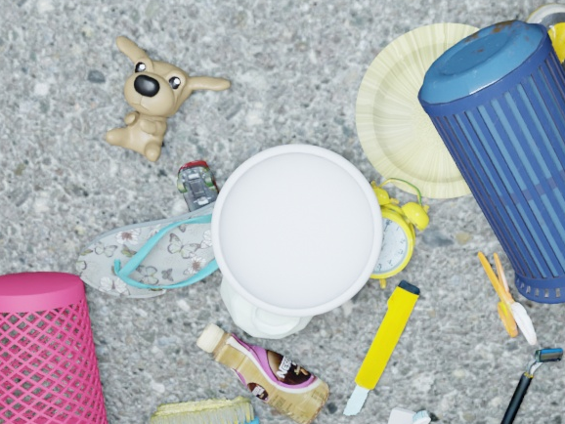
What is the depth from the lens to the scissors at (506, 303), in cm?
96.9
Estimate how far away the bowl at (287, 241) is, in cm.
94.0
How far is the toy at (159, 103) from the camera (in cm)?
95.9
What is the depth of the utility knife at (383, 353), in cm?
105.8
